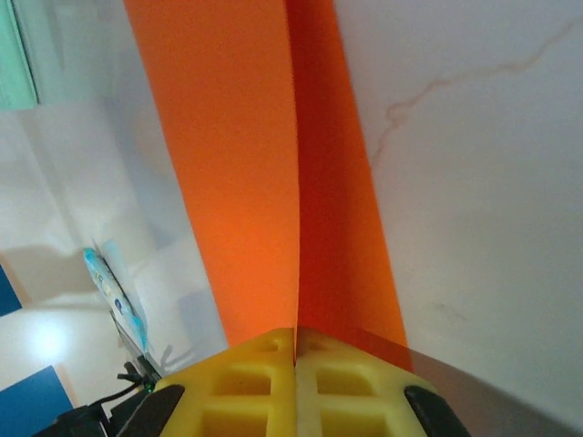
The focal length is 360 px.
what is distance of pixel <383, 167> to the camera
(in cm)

7.0 cm

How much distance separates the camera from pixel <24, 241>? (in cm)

62.6 cm

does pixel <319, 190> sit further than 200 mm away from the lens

nope

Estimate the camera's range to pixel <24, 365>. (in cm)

63.6 cm

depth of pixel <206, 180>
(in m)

0.134 m

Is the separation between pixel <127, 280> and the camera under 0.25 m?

nope

